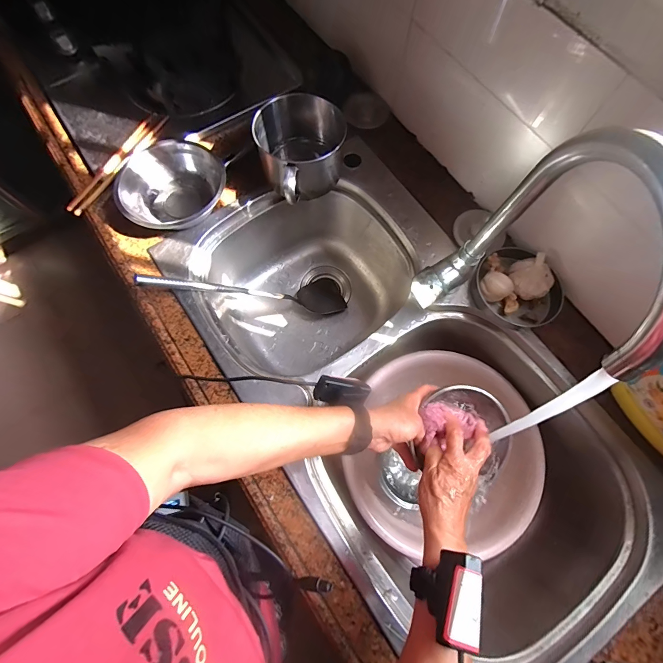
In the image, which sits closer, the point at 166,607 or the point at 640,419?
the point at 166,607

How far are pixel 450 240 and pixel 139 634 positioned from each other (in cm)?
57.3

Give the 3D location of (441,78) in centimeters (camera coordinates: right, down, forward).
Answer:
(16.2, -37.3, 50.4)

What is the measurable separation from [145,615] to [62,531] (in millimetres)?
74

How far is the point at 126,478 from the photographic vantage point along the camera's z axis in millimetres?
233

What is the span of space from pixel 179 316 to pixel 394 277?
378mm

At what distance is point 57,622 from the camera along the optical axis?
16.4 centimetres

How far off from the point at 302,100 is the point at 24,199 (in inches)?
48.61

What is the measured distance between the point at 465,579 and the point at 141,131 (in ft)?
2.537

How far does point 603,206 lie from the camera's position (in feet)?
1.360

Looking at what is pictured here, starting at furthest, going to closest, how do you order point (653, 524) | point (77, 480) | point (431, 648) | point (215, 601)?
1. point (653, 524)
2. point (431, 648)
3. point (215, 601)
4. point (77, 480)

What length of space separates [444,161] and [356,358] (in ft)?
1.235

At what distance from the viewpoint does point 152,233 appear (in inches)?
22.14

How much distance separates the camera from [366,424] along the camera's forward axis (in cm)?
39.1

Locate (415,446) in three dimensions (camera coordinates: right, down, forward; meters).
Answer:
(0.107, 0.147, 0.440)

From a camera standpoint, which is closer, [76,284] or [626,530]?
[626,530]

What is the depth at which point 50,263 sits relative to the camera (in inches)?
52.83

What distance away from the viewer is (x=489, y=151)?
0.509 metres

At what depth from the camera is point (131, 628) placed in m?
0.197

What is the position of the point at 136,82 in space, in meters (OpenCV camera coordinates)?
(-0.355, -0.453, 0.623)

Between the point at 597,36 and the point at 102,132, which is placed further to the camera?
the point at 102,132

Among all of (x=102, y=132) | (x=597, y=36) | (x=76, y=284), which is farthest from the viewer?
(x=76, y=284)

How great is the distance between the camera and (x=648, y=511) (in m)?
0.446
